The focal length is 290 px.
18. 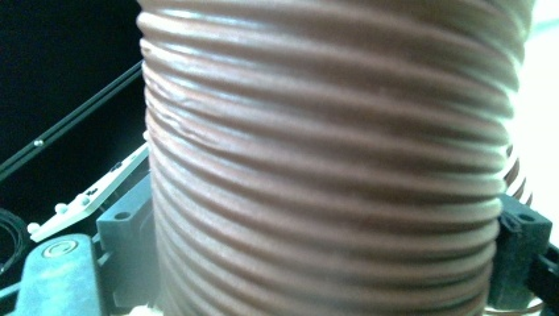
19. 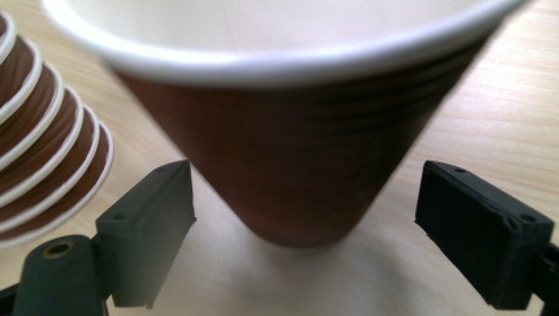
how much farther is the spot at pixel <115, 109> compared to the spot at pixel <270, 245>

64 mm.

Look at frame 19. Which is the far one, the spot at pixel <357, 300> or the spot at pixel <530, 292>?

The spot at pixel <357, 300>.

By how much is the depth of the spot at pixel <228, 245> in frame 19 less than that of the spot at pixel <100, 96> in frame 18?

958 mm.

